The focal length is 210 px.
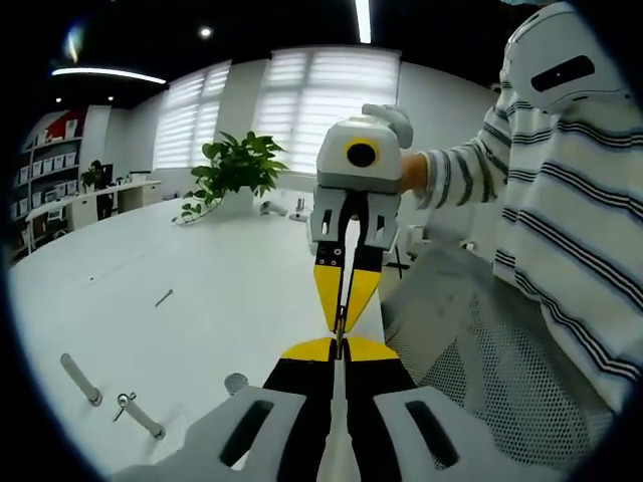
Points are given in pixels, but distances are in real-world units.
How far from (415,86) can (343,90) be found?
0.871 meters

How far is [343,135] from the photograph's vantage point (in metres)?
0.150

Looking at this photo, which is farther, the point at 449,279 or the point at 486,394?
the point at 449,279

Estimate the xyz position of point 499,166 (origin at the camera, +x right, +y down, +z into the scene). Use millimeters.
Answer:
(272, -132, 258)

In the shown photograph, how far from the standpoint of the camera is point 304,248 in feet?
1.942

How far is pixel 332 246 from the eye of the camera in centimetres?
16.7

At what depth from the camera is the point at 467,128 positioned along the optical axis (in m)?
1.879

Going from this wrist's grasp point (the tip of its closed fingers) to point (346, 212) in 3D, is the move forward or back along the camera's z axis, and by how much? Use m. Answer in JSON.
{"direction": "forward", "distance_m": 0.078}

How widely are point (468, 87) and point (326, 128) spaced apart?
192.9cm

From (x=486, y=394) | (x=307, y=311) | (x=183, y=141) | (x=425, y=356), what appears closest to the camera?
(x=486, y=394)

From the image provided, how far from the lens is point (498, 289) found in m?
0.196

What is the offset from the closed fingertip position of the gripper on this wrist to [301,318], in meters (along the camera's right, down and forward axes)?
(-0.055, 0.053, 0.194)

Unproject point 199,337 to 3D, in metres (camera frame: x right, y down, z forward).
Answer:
(-0.180, 0.122, 0.221)

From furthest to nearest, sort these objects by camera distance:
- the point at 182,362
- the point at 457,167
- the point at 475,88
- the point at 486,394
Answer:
the point at 475,88 > the point at 457,167 > the point at 182,362 > the point at 486,394

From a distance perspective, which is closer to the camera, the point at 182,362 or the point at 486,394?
the point at 486,394

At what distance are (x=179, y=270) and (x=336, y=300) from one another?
15.33 inches

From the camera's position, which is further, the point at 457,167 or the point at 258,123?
the point at 258,123

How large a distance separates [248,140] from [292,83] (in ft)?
6.865

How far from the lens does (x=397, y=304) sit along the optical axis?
1.147 ft

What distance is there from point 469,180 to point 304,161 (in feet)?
7.762

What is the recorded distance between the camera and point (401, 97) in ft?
6.366

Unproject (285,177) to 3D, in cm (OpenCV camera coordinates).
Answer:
(-60.0, -82.4, 243.3)

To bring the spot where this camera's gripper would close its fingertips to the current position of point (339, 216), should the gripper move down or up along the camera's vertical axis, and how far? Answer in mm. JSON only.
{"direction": "up", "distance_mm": 84}

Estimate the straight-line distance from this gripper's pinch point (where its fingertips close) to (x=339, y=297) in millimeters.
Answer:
39

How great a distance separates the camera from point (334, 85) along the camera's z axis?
2.054 meters

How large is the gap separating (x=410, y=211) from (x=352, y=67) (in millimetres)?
1961

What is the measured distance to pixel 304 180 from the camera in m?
2.420
